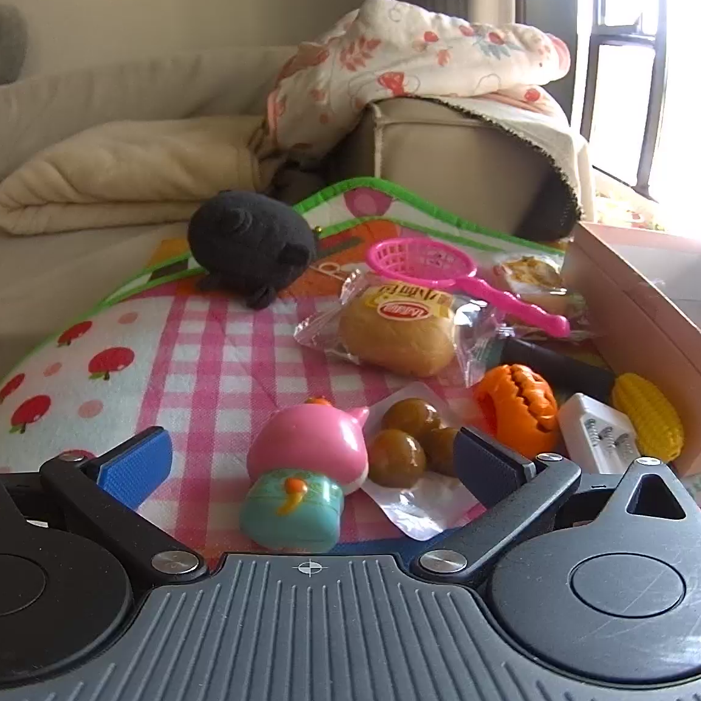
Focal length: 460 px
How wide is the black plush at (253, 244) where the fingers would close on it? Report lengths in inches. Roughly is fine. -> 4 in.
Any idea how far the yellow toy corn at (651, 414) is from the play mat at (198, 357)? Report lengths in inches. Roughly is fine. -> 10 in.
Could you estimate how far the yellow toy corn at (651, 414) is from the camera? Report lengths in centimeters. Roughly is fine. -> 19 cm.
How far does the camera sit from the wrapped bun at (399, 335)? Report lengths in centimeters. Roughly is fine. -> 25 cm.
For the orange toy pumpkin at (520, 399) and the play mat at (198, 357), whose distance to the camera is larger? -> The play mat.
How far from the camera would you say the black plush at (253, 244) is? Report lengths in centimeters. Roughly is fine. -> 30 cm.
